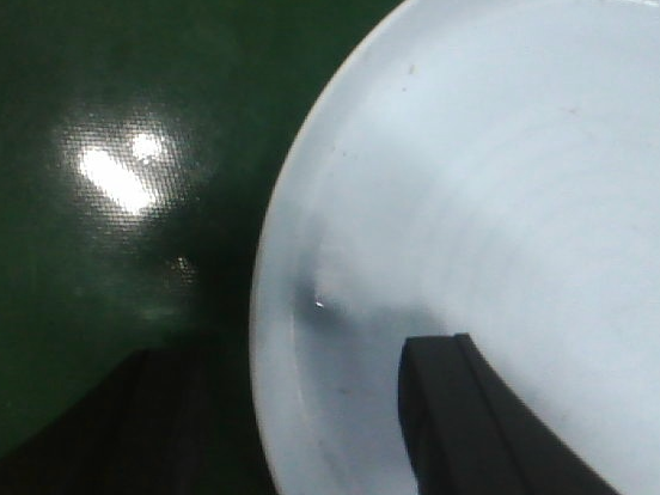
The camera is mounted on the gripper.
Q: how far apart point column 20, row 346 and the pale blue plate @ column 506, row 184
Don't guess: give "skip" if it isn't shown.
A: 0.123 metres
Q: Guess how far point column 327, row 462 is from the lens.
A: 0.140 metres
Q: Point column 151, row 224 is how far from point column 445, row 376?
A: 0.081 metres
